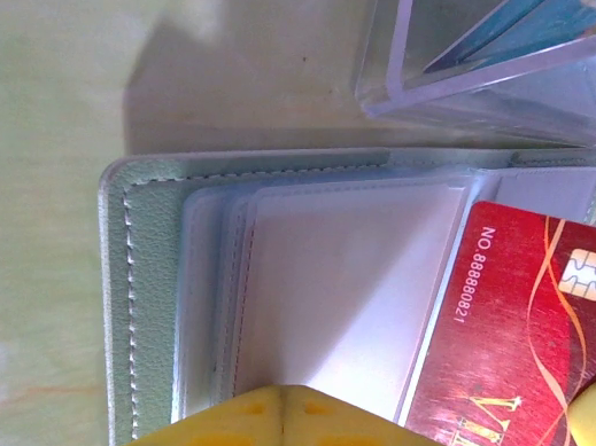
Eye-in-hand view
Operator: From the camera's point of view, is the open card holder @ column 146, row 311 more than 0.2 metres away? (Y/N)
Robot: N
Operator: Estimate the distance between the camera and the red VIP credit card @ column 508, row 333. I need it in m.
Robot: 0.108 metres
Operator: What depth would a depth sensor at the camera report for the bench @ column 15, row 138 (m)?
Robot: 0.058 metres
